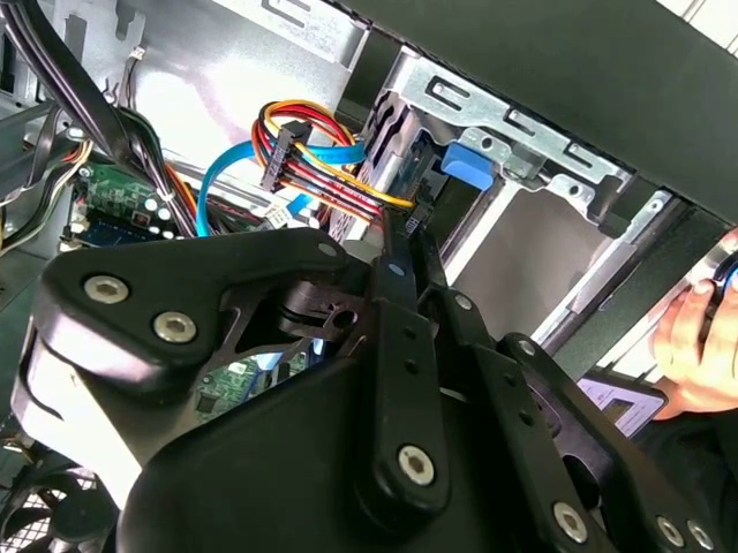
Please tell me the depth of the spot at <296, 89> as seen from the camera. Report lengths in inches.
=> 11.1 in.
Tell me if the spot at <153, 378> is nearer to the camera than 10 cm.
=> Yes.
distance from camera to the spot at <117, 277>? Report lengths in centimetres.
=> 7.6 cm.
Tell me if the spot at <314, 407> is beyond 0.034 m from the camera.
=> Yes.
